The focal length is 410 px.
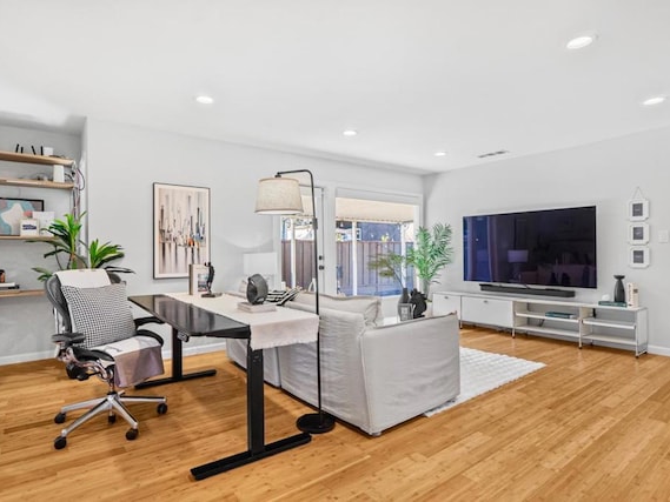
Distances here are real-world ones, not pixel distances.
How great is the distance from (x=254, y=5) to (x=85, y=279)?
2140 mm

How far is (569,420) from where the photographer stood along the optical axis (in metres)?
2.80

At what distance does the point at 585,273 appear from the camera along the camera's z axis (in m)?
5.04

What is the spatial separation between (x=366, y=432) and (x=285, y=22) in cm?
248

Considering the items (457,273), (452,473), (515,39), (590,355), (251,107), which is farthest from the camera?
(457,273)

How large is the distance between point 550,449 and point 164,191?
13.2 ft

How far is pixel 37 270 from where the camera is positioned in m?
3.89

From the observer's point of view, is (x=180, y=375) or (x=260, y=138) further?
(x=260, y=138)

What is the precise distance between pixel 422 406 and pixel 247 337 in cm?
135

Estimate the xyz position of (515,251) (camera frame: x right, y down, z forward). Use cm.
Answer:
(245, 0, 566)

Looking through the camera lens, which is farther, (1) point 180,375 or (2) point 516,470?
(1) point 180,375

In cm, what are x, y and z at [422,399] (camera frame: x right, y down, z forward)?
(59, 100, 278)

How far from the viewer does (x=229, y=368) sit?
3.94m

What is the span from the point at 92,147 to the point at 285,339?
9.99 ft

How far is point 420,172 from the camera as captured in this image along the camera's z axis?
6840 mm

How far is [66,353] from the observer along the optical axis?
241 cm

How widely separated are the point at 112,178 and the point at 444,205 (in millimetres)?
4893

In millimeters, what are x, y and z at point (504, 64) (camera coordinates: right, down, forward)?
(1192, -1321, 2921)

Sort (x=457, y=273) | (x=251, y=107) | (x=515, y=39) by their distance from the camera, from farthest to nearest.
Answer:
(x=457, y=273)
(x=251, y=107)
(x=515, y=39)

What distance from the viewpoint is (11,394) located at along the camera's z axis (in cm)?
318

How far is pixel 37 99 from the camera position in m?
3.40

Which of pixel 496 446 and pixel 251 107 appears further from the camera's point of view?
pixel 251 107

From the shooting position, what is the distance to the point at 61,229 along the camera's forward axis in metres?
3.75
